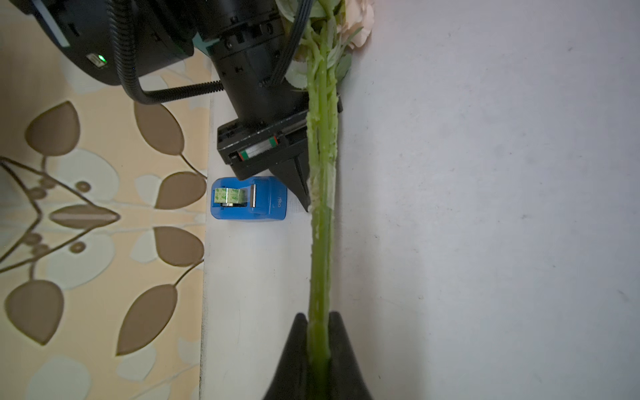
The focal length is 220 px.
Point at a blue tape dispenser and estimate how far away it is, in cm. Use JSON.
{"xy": [252, 199], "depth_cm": 25.9}
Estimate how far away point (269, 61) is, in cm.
15.6
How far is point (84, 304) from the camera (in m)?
0.345
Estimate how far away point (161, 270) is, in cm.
41.7
